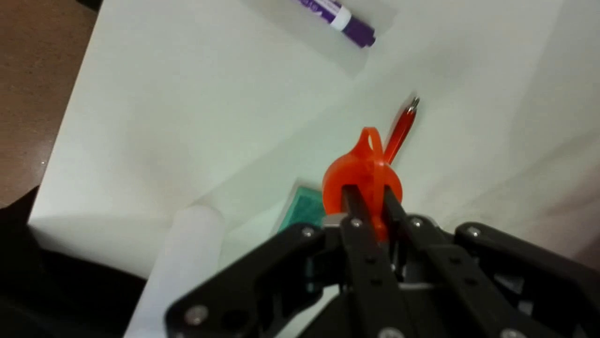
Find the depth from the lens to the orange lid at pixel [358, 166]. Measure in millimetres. 161
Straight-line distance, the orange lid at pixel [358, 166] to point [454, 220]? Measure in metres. 0.286
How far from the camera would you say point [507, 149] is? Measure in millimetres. 357
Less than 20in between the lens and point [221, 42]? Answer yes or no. Yes
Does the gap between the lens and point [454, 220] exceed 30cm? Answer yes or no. Yes
